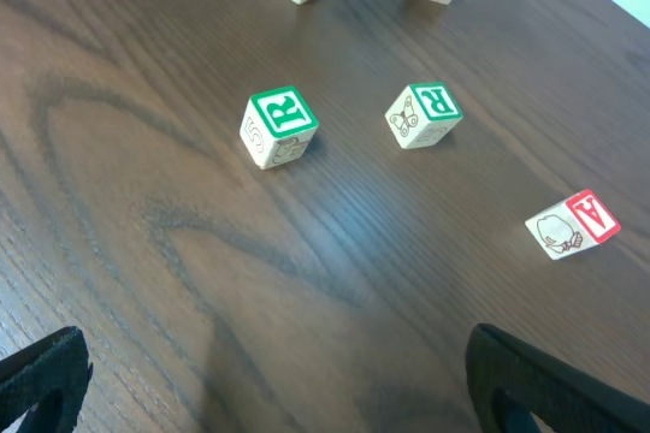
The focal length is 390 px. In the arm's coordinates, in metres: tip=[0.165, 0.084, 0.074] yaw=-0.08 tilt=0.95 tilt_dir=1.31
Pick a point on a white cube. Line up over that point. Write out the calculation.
White cube: pixel (575, 226)
Going straight down, the gripper lands at: (221, 386)
Error right in the picture: about 0.201 m
Error up in the picture: about 0.090 m
Picture right, in the arm's axes = (cos(yaw), sin(yaw)) = (cos(-0.08), sin(-0.08)) = (0.997, -0.080)
Picture up, in the arm's axes = (-sin(yaw), cos(yaw)) = (0.080, 0.997)
Move = error right * picture right + error up * picture up = 0.201 * (0.997, -0.080) + 0.090 * (0.080, 0.997) = (0.208, 0.074) m
Goal = tip + move = (0.165, 0.084) + (0.208, 0.074) = (0.373, 0.158) m
Distance to move = sqrt(0.208^2 + 0.074^2) = 0.221 m
Lined up already (within 0.02 m)? 0.221 >= 0.02, so no
